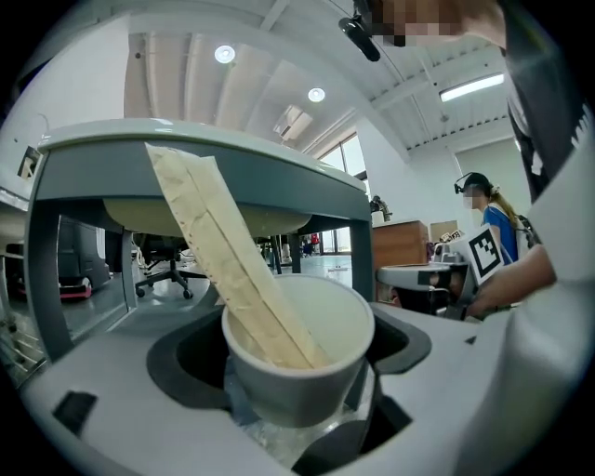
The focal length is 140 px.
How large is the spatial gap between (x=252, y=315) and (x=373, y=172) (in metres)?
4.508

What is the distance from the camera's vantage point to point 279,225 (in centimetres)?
32.3

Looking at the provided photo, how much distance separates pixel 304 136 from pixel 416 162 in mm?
4633

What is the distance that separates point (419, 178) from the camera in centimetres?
253.8

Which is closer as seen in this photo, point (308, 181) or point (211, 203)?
point (211, 203)

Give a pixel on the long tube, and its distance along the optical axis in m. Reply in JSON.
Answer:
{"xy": [223, 246], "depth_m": 0.069}

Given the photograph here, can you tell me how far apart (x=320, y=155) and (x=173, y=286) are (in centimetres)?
645.6

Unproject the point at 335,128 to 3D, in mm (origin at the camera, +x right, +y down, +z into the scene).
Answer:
(1413, -4050, 4348)

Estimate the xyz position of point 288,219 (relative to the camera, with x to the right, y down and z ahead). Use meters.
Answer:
(-0.019, -0.041, 0.319)

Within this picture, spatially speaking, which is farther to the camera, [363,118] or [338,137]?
[338,137]

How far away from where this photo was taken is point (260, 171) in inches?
7.33

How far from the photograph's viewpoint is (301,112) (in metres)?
3.997

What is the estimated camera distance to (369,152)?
352.3 centimetres

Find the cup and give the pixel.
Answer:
[296, 395]

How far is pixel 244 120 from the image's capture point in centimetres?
457.3

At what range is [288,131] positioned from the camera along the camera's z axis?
4732 mm

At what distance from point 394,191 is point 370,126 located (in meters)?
2.272

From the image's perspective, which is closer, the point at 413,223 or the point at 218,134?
the point at 218,134

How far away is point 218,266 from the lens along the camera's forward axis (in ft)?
0.219
